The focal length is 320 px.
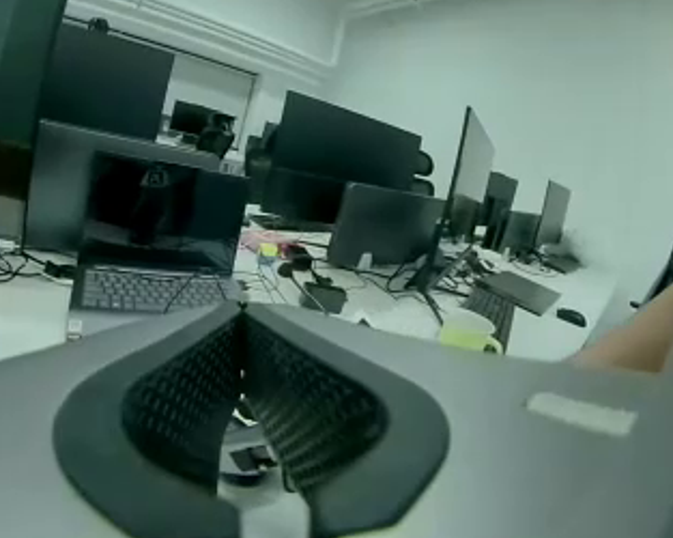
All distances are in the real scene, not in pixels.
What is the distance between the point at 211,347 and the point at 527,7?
3369mm

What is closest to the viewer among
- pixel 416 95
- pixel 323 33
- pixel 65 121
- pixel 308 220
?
pixel 65 121

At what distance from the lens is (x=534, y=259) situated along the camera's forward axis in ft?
6.238

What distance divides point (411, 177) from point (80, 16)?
3.201 m

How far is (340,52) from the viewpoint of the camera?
337.4 cm

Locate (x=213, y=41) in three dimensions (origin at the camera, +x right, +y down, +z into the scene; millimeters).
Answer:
(-1162, -2266, 2564)

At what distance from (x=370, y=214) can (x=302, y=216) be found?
20.1cm

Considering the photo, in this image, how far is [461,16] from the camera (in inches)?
97.14

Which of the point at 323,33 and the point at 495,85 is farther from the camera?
the point at 323,33

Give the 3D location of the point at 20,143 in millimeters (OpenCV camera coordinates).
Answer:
(-347, -114, 232)

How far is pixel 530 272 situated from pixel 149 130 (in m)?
1.731

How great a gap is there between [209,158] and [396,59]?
3170mm

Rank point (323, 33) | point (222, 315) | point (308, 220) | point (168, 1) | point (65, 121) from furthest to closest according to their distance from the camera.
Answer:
1. point (323, 33)
2. point (168, 1)
3. point (308, 220)
4. point (65, 121)
5. point (222, 315)

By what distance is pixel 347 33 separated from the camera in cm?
327.8

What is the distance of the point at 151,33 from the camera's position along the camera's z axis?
2196 millimetres

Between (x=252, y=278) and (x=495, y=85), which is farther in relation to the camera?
(x=495, y=85)

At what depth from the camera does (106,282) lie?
0.463 meters

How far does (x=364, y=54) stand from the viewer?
3.168 metres

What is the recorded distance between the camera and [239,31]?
95.23 inches

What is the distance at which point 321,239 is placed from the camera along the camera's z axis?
116.1 cm

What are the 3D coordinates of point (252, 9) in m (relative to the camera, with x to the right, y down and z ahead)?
(-0.730, -2.605, 2.520)

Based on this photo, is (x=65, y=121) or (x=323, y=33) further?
(x=323, y=33)

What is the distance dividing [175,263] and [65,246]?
0.691 feet
